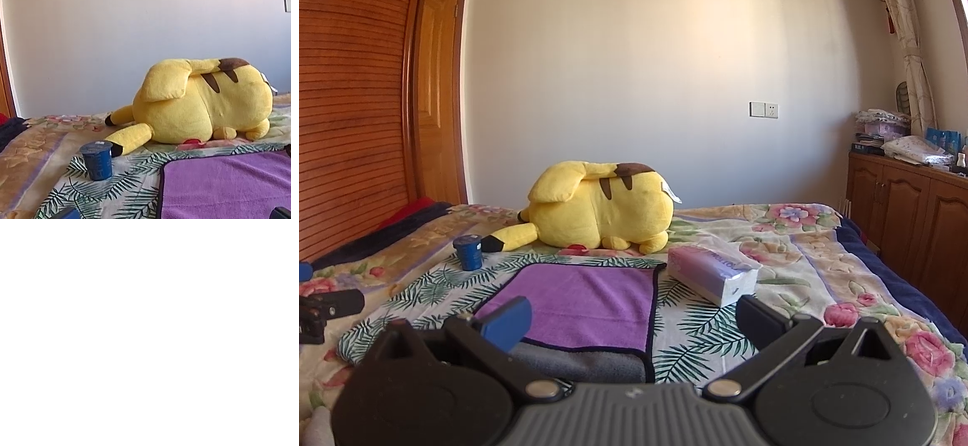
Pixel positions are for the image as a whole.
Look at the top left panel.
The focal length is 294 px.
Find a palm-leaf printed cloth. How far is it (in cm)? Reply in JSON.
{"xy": [111, 208], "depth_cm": 46.8}
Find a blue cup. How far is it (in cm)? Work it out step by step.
Position in the image: (96, 161)
Endpoints: (96, 141), (96, 180)
Size in the image = 180 - 141 = 39 px
Physical size ≈ 7.9 cm
Depth = focal length × physical size / size in the image = 294 × 7.9 / 39 = 59.6 cm
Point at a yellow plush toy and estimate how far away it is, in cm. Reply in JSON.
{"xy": [206, 109], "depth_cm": 74.1}
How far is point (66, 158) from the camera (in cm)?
69.7
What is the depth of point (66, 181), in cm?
55.4
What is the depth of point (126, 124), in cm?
90.6
